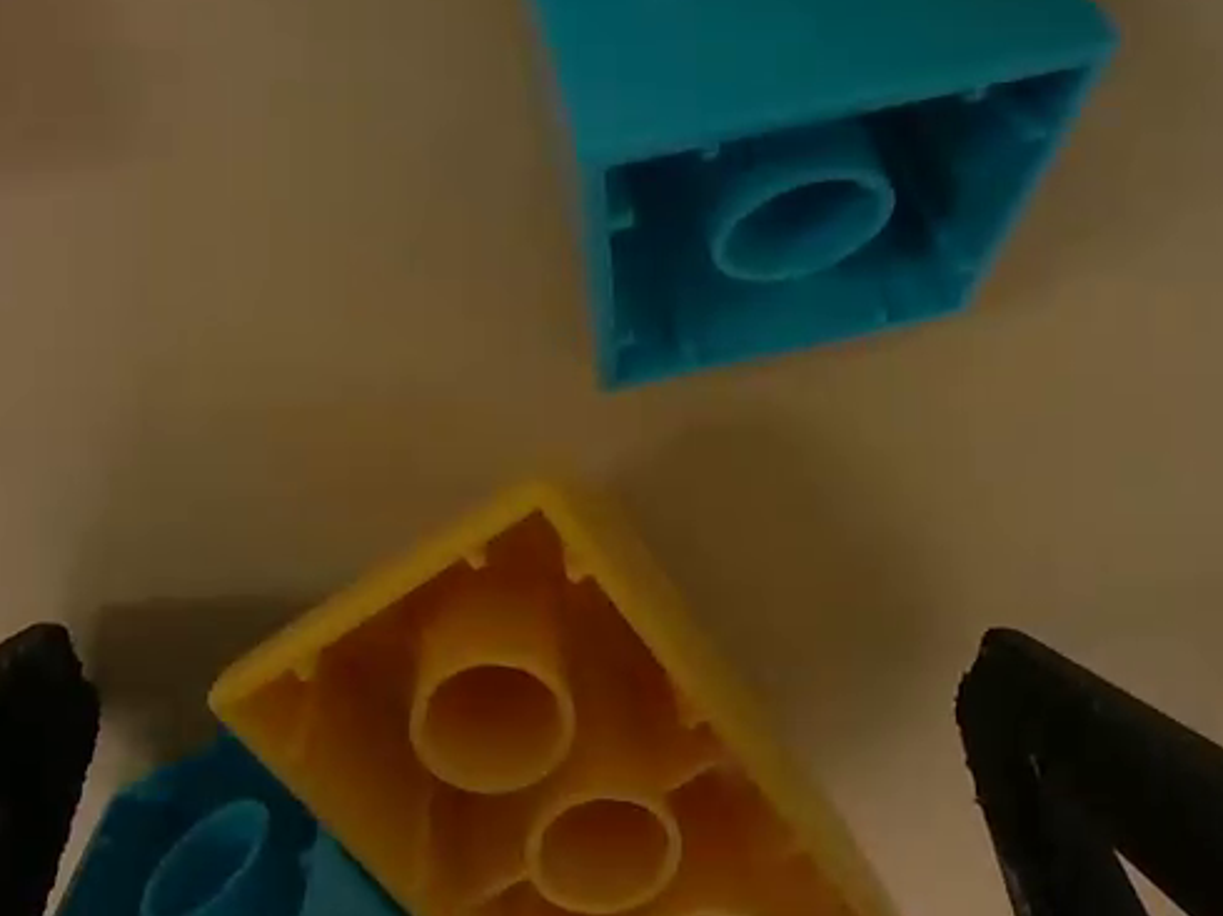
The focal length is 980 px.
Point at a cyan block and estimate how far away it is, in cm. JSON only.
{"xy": [827, 46], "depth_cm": 5.8}
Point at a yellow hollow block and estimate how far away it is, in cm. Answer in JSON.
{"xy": [510, 722], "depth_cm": 8.1}
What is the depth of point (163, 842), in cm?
9.3
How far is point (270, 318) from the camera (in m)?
0.092
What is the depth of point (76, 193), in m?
0.088
